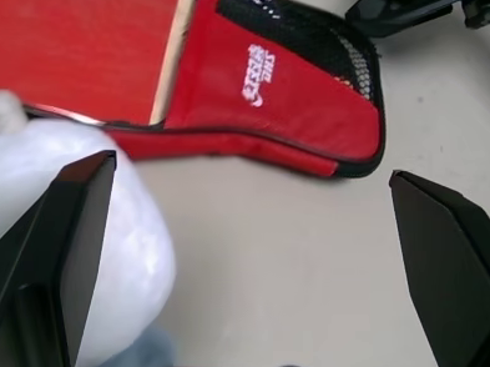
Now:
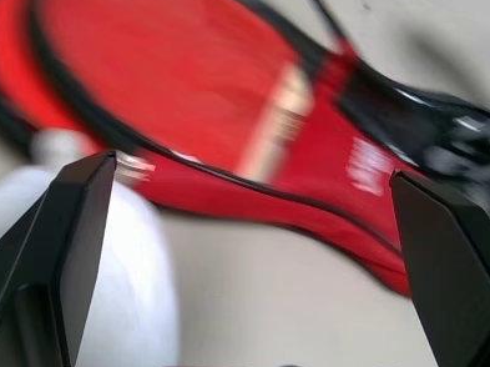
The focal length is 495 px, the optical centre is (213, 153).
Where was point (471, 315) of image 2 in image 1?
on the gripper
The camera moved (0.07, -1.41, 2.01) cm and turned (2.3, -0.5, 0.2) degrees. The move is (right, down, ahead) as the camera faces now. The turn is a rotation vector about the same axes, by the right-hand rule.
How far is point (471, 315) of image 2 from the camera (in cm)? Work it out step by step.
Match in image 1: it moves with the camera, so can't triangulate
Depth by eye ≈ 8.6 cm
